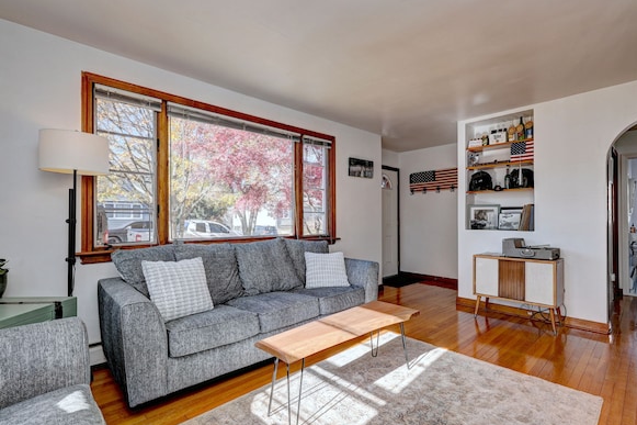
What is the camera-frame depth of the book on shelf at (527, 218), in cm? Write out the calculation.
Opposite edges: (526, 204), (526, 231)
True size across the line of sight ≈ 32.4 cm
Size in pixels = 231 - 204 = 27 px
Focal length ≈ 330 px
Depth = focal length · true size / size in pixels = 330 · 32.4 / 27 = 396.0 cm
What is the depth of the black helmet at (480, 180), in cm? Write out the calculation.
Opposite edges: (468, 184), (493, 184)
True size across the line of sight ≈ 32.7 cm
Size in pixels = 493 - 468 = 25 px
Depth = focal length · true size / size in pixels = 330 · 32.7 / 25 = 431.6 cm
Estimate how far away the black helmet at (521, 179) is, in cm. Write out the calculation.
Opposite edges: (505, 177), (533, 177)
True size across the line of sight ≈ 35.0 cm
Size in pixels = 533 - 505 = 28 px
Depth = focal length · true size / size in pixels = 330 · 35.0 / 28 = 412.5 cm
